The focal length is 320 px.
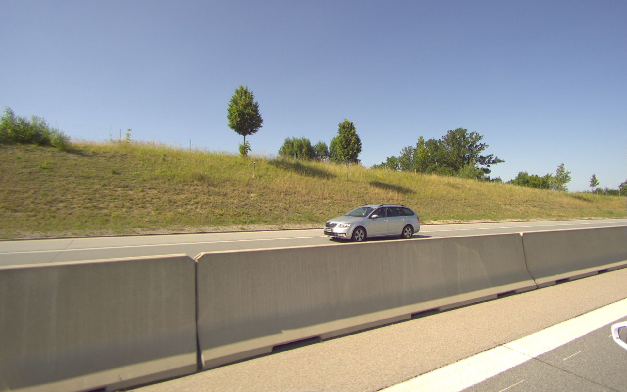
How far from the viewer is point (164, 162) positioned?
23723 mm

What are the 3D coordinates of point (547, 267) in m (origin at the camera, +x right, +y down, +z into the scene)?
(4.67, 1.34, 6.50)

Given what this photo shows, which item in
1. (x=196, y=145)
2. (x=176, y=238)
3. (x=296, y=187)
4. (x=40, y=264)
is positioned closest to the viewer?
(x=40, y=264)

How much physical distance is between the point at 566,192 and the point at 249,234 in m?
59.0

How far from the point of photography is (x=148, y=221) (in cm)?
1656

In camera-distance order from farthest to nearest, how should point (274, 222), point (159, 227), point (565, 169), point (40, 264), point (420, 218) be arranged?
point (565, 169), point (274, 222), point (159, 227), point (420, 218), point (40, 264)

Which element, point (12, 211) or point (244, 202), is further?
point (244, 202)

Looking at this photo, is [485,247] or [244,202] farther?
[244,202]

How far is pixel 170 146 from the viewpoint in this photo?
2746 centimetres

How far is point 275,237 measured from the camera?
13.0 meters

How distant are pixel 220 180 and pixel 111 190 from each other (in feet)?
22.3

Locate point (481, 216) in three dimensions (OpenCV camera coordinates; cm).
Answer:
(1529, 162, 2971)

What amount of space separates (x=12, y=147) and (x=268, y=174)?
1650 cm

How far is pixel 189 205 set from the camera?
19.3 meters

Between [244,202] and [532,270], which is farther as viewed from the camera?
[244,202]

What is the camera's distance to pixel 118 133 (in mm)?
25718

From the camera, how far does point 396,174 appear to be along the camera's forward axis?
3672 centimetres

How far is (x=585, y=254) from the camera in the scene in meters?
7.58

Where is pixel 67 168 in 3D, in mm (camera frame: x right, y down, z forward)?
(-15055, -1728, 19463)

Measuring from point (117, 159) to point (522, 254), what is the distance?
2424 cm

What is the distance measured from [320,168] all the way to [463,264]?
87.2ft

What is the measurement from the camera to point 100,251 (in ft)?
30.7

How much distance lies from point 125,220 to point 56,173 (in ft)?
21.3
